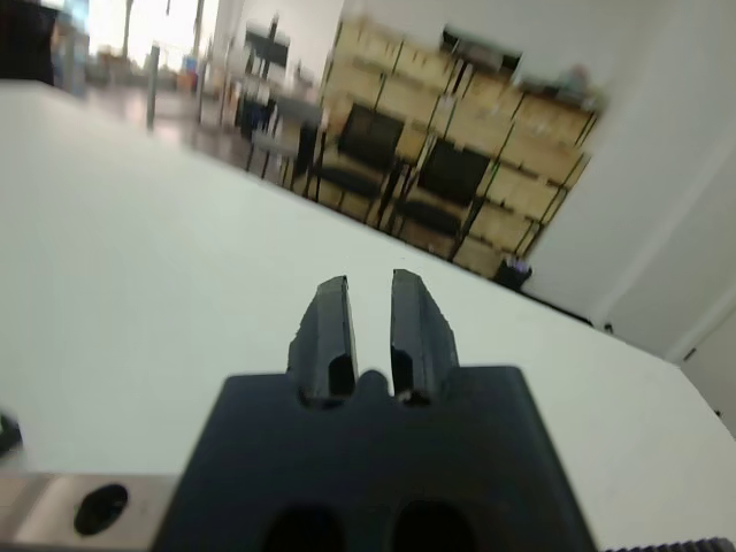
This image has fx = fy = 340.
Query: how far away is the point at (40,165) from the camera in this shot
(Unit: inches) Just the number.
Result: 17.2
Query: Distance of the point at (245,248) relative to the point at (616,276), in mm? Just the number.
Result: 2781
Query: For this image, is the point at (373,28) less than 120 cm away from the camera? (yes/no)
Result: no
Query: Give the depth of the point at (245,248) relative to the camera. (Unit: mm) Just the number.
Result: 434
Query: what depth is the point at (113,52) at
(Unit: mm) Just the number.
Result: 3462
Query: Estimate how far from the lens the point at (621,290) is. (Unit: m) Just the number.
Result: 2.487
